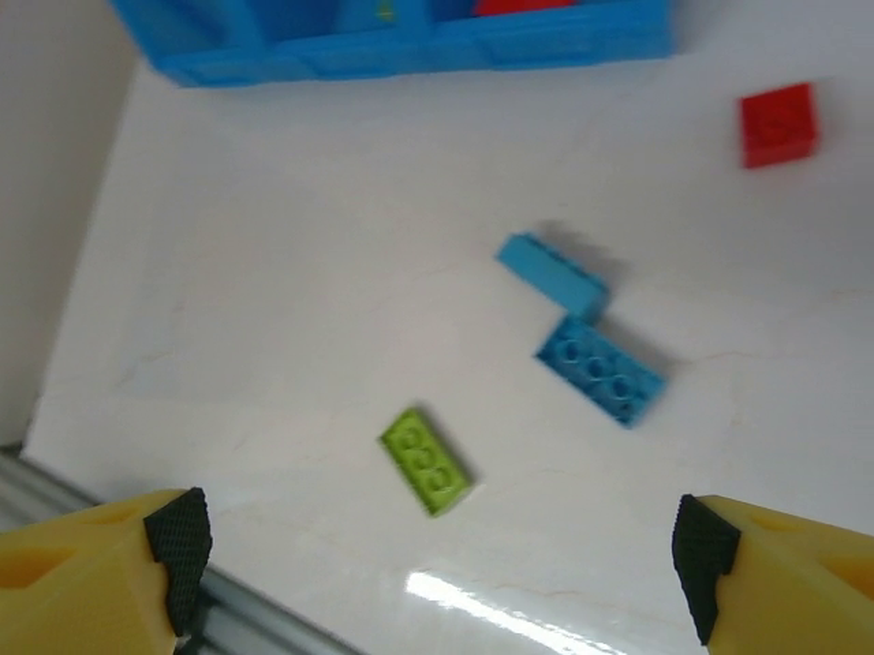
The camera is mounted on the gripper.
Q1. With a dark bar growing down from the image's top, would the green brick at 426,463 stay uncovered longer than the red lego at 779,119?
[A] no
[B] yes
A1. B

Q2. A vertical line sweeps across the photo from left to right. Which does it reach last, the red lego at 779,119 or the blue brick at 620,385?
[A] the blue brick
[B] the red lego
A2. B

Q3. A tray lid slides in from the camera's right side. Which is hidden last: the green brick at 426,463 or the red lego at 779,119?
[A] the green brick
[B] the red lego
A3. A

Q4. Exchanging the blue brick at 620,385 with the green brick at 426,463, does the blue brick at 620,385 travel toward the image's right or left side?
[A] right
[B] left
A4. B

